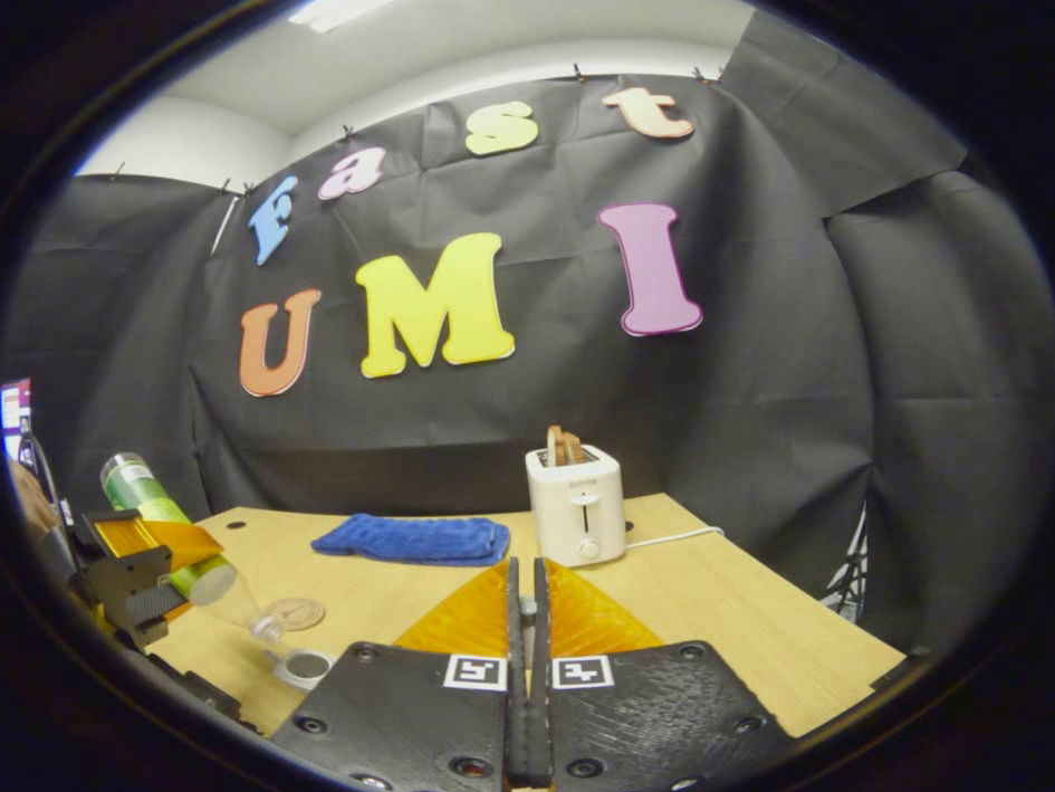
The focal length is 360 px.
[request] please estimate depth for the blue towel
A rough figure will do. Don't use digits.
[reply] five hundred thirty-two millimetres
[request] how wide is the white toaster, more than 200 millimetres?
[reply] no
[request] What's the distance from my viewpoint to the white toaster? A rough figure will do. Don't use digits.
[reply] four hundred thirty-four millimetres
